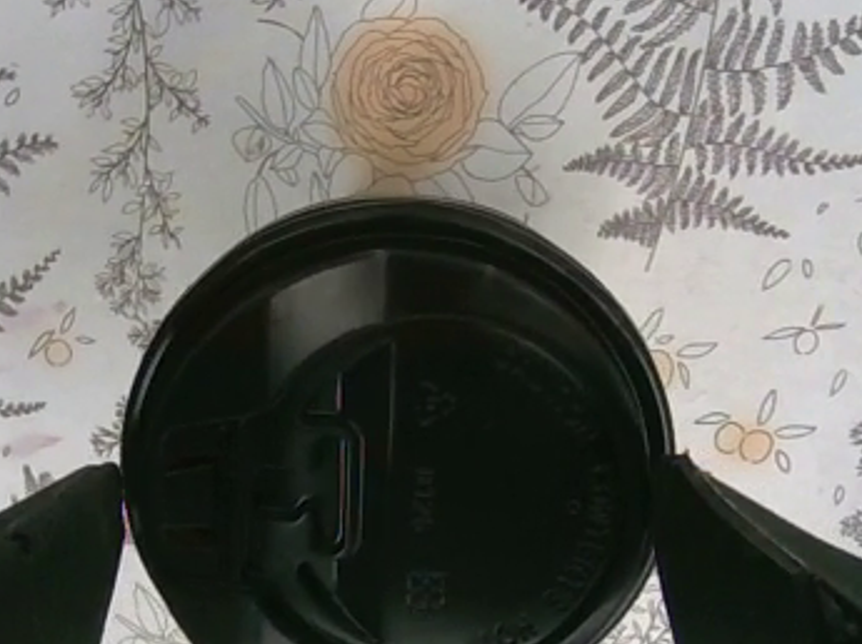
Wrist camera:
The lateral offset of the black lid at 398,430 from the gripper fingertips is 2 millimeters right.
